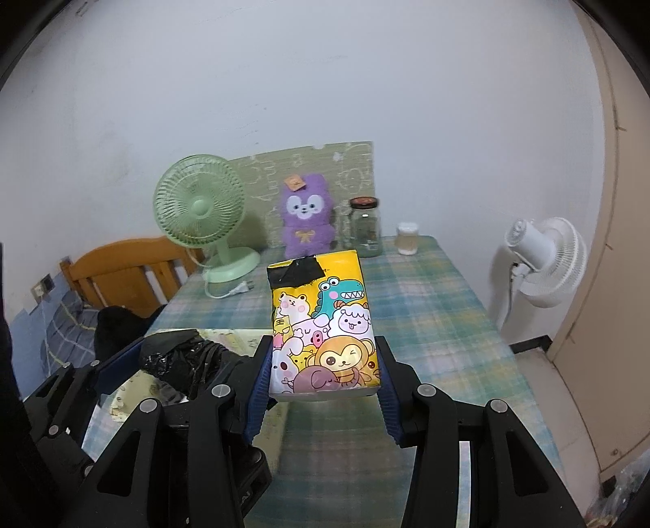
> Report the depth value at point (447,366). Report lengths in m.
0.318 meters
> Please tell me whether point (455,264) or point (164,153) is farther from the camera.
Point (455,264)
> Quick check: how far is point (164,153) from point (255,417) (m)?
0.806 meters
